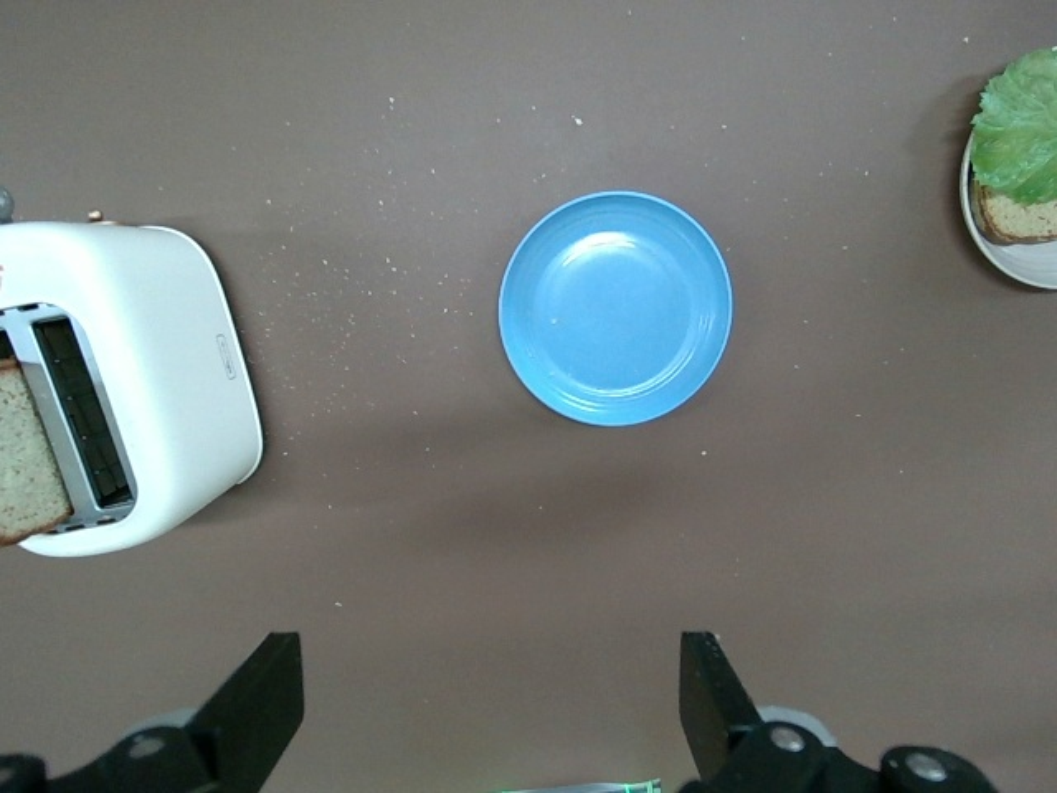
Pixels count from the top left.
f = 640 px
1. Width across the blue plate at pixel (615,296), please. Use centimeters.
Around 19.7 cm across.
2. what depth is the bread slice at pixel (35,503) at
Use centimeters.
I'd say 40.2 cm.
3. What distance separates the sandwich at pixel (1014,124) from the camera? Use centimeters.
50.0 cm.
